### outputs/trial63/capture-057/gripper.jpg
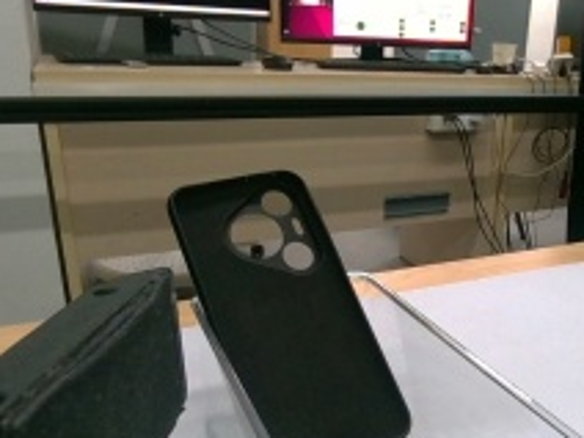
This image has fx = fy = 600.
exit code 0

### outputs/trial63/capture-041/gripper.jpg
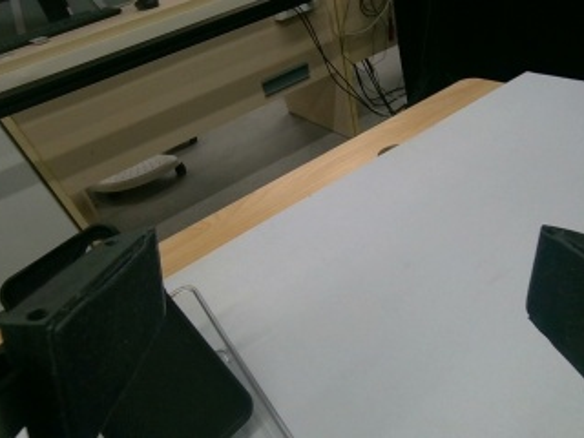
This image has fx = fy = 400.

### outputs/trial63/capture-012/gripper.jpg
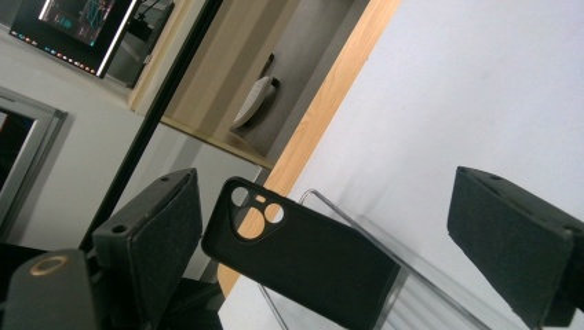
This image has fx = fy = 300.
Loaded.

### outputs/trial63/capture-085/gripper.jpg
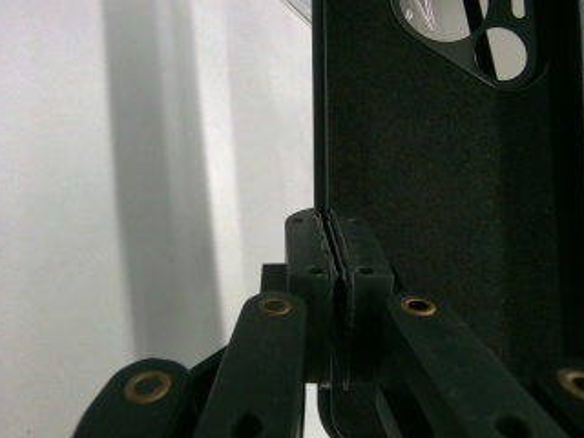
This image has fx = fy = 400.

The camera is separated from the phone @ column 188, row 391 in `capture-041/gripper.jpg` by 0.26 m.
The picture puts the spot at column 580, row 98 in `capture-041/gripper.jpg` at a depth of 0.48 m.
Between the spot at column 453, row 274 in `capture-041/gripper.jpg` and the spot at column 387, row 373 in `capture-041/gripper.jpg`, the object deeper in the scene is the spot at column 453, row 274 in `capture-041/gripper.jpg`.
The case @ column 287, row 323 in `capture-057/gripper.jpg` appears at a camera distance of 0.31 m.
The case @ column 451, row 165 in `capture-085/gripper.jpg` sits 0.11 m from the camera.
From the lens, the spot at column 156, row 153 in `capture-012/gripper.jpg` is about 1.28 m away.
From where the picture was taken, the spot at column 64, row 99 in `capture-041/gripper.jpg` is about 1.19 m away.
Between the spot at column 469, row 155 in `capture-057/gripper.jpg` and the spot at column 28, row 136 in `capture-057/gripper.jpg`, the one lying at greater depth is the spot at column 469, row 155 in `capture-057/gripper.jpg`.
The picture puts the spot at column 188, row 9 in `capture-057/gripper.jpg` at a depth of 1.74 m.
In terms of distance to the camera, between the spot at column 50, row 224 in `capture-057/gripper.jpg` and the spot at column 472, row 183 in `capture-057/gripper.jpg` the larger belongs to the spot at column 472, row 183 in `capture-057/gripper.jpg`.
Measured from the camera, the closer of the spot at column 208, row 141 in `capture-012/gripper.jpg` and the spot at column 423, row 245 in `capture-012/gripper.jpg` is the spot at column 423, row 245 in `capture-012/gripper.jpg`.
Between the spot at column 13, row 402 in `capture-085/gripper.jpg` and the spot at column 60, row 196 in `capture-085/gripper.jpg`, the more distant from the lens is the spot at column 60, row 196 in `capture-085/gripper.jpg`.
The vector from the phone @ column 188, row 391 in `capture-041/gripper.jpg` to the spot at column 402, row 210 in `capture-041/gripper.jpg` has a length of 0.26 m.
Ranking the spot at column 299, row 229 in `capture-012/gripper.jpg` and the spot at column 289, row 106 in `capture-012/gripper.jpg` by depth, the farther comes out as the spot at column 289, row 106 in `capture-012/gripper.jpg`.
